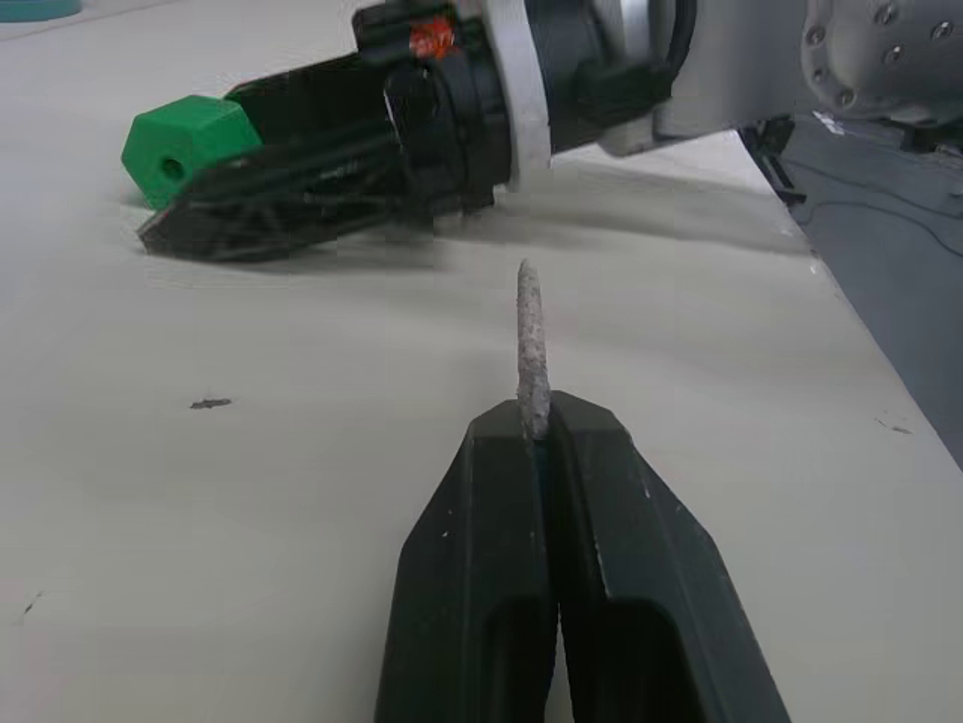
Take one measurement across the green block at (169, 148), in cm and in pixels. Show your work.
Physical size: about 3.8 cm
Opposite edges: (131, 174), (238, 104)
Size in pixels = sqrt((238 - 131)^2 + (174 - 104)^2) = 128 px
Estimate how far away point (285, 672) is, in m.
0.08
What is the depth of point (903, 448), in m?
0.14
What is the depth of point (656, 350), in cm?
15.5
